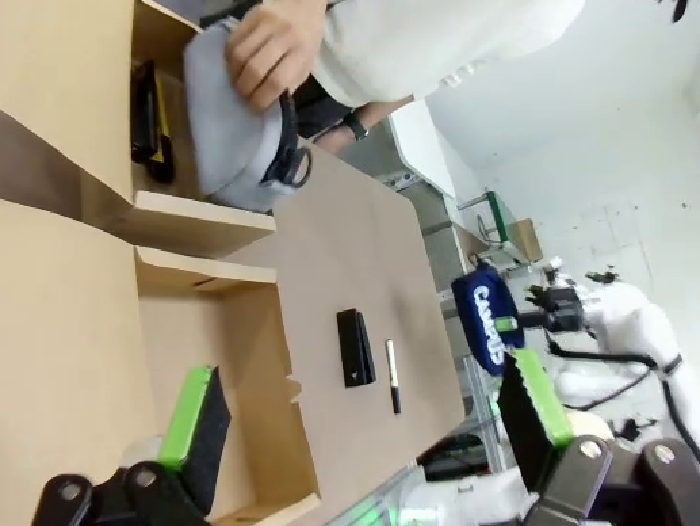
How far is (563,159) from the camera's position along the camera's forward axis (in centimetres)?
322.9

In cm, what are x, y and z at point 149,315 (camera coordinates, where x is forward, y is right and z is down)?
(44.1, -19.1, 5.1)

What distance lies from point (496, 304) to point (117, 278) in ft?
2.46

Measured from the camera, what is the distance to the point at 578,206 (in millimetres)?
3149

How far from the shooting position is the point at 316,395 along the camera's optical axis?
0.65 meters

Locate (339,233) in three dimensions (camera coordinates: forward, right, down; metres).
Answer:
(0.857, -0.019, -0.051)

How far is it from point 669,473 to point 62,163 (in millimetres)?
469

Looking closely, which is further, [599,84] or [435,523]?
[599,84]

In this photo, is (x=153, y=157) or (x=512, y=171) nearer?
(x=153, y=157)

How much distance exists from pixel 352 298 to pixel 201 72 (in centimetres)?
47.8

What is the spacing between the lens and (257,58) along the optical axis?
0.41 m

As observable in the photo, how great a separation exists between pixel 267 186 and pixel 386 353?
1.638 feet

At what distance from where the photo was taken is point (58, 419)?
0.730 feet

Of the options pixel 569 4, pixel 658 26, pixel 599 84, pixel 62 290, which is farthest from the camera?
pixel 599 84

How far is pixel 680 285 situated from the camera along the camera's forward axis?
2.74 m

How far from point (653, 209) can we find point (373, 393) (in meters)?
2.98

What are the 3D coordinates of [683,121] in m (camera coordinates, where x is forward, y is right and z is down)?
(2.861, 2.406, -0.992)

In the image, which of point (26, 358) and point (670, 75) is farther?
point (670, 75)

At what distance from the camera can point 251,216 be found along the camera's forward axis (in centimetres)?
47.2

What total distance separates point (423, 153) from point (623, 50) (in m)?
1.85

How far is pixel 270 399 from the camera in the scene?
488mm

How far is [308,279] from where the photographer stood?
2.364 feet

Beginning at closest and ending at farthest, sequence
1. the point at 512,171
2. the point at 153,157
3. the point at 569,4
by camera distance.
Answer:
the point at 153,157 → the point at 569,4 → the point at 512,171
